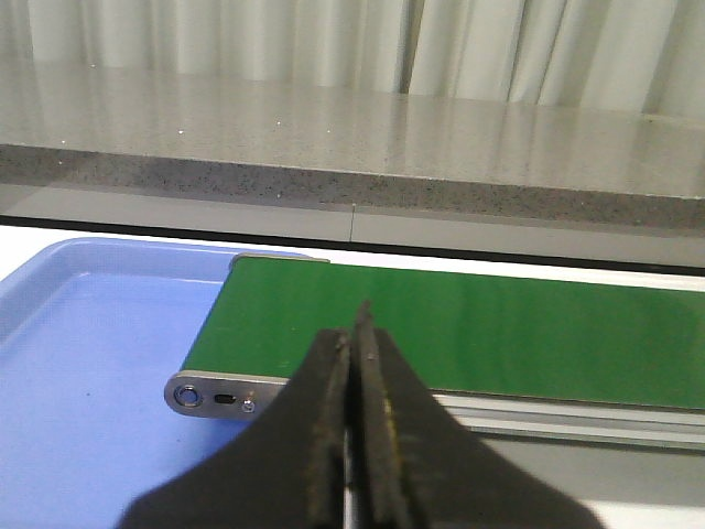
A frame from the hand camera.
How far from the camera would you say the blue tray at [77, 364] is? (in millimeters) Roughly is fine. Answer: 400
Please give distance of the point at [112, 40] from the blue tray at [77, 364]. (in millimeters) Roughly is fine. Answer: 911
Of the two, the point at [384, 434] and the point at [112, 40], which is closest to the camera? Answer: point at [384, 434]
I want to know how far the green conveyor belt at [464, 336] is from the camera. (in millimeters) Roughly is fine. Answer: 357
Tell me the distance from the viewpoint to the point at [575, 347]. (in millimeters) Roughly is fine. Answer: 355
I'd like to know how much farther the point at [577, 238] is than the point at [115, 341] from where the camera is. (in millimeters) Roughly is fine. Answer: 204
